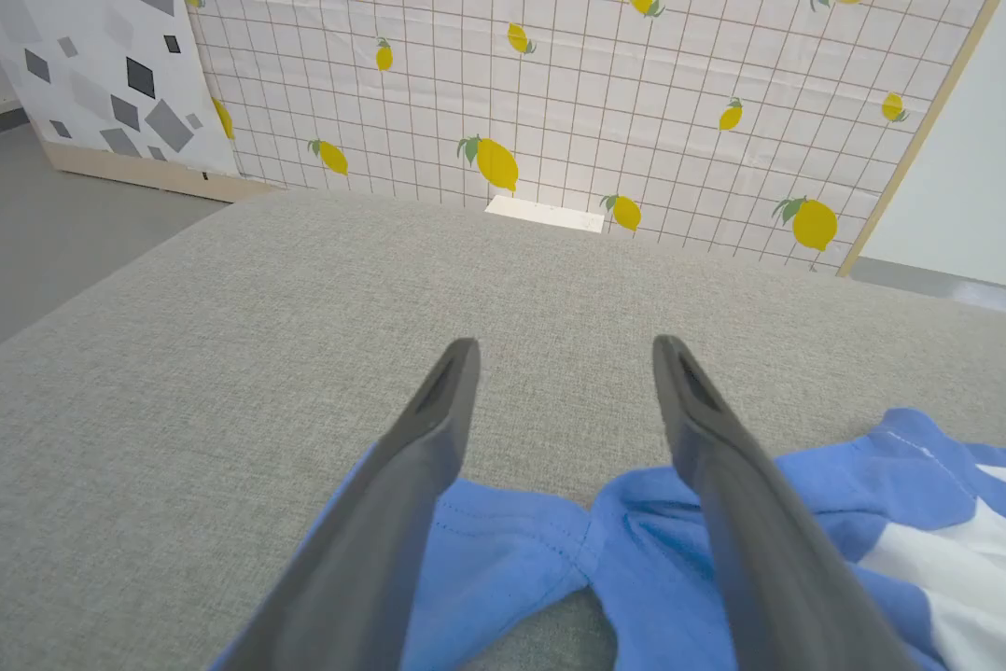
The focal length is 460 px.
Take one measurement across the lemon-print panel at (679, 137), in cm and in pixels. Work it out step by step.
Physical span ≈ 126.7 cm
Endpoints: (235, 137), (924, 137)
Span in the image = 924 - 235 = 689 px
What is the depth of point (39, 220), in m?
0.932
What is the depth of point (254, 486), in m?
0.173
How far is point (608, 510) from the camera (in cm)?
16.7
